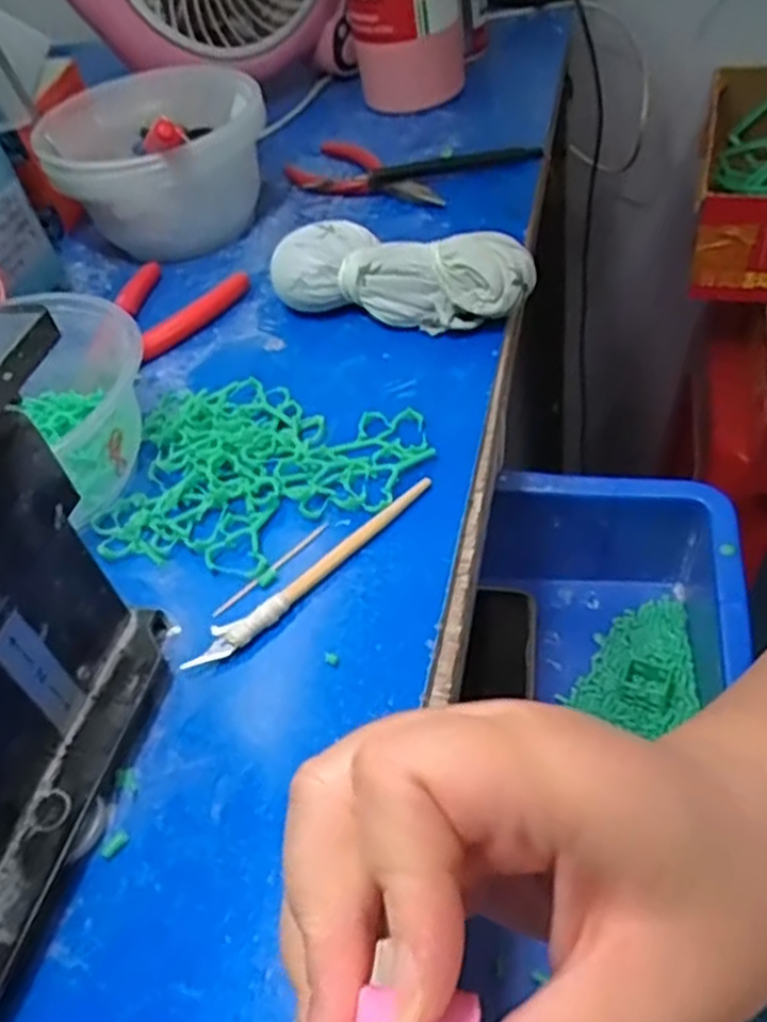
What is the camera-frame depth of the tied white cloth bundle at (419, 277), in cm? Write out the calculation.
Edges: (270, 269), (534, 289)
Physical size parallel to the image plane ≈ 13.7 cm
Apparent size = √((534 − 270)² + (289 − 269)²) = 265 px
Focal length ≈ 810 px
Distance = focal length × physical size / apparent size = 810 × 13.7 / 265 = 41.9 cm
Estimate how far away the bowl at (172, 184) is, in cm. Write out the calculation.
Edges: (30, 145), (257, 145)
Physical size parallel to the image plane ≈ 14.0 cm
Apparent size = 257 − 30 = 227 px
Distance = focal length × physical size / apparent size = 810 × 14.0 / 227 = 50.0 cm
